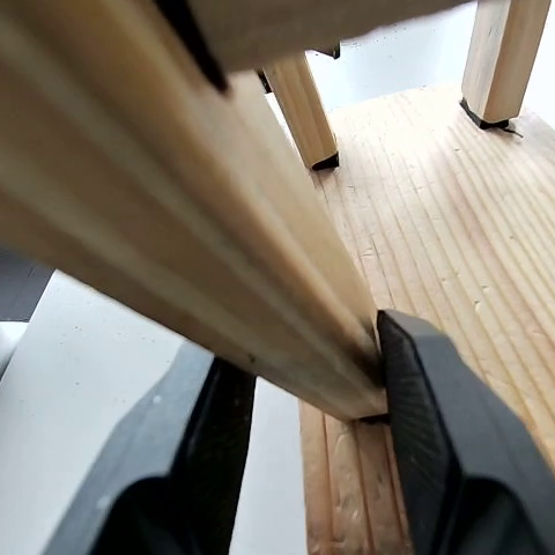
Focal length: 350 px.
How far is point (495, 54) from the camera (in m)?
0.17
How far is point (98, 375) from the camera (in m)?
0.16
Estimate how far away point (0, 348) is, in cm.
18.6
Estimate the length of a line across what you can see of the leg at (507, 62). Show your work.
True size ~ 3.5 cm
Edges: (469, 54), (531, 67)
Size in pixels = sqrt((531 - 469)**2 + (67 - 54)**2) = 63 px
